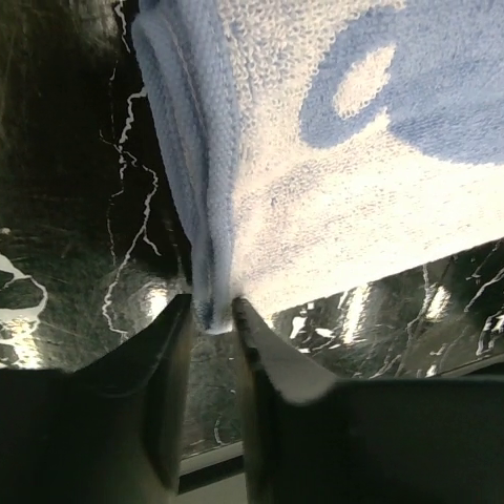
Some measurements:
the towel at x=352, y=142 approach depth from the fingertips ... 26mm.
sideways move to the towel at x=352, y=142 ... 43mm to the right.
